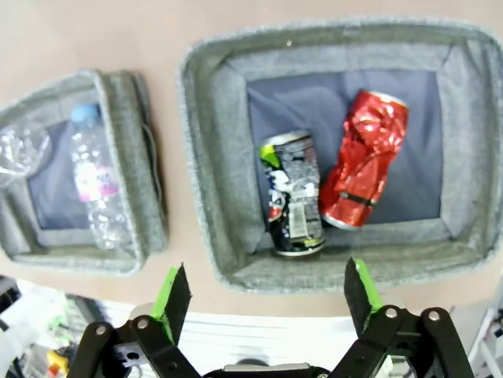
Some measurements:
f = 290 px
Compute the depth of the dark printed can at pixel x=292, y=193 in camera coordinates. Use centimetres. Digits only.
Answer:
25.2
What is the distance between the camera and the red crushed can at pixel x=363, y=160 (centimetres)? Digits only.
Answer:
24.2
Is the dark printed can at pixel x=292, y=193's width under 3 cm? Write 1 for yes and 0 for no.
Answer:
0
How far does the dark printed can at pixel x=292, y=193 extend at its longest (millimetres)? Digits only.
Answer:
114
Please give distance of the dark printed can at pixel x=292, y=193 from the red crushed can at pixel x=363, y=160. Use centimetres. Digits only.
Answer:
7.0
